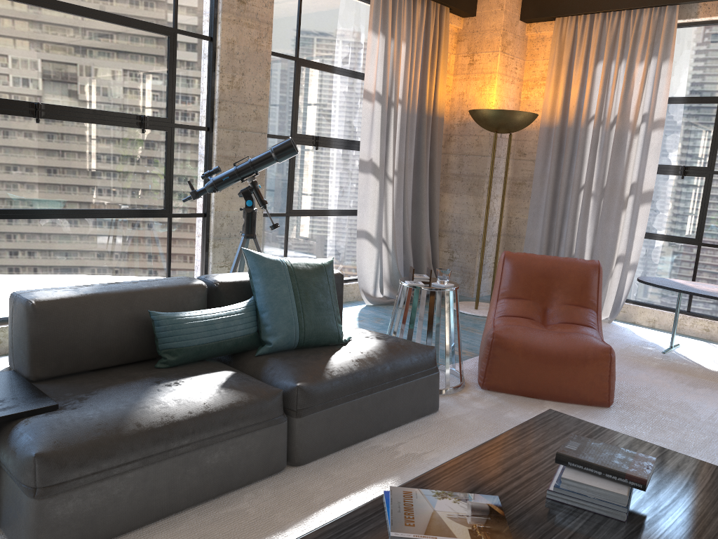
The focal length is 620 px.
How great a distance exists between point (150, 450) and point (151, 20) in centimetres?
306

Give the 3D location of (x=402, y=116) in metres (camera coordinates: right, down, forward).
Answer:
(0.40, -1.40, 5.68)

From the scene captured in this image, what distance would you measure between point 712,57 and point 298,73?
3.53 metres

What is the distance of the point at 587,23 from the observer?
5817 millimetres

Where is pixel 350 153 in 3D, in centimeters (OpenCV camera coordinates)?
(-7, -105, 562)

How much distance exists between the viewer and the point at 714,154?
5345mm

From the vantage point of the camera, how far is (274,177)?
5033 mm

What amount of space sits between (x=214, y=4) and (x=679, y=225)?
14.2 ft

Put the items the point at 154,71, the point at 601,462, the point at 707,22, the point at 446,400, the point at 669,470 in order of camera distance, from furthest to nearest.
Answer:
the point at 707,22, the point at 154,71, the point at 446,400, the point at 669,470, the point at 601,462

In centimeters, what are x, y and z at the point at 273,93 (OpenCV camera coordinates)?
(-67, -138, 489)

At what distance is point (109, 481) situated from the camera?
1982 mm

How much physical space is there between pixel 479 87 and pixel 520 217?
1.41 metres

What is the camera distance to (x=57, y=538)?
1.88 m

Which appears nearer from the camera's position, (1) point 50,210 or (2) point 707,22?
(1) point 50,210

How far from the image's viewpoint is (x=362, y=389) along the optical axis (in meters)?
2.83

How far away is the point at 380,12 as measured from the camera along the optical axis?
5.28 metres

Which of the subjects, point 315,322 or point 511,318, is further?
point 511,318

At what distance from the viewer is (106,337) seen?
2.49 meters

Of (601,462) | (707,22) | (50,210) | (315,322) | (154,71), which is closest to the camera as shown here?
(601,462)

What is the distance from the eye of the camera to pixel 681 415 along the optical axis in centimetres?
354

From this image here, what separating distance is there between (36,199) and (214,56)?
5.18 ft

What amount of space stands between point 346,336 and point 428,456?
2.35 ft
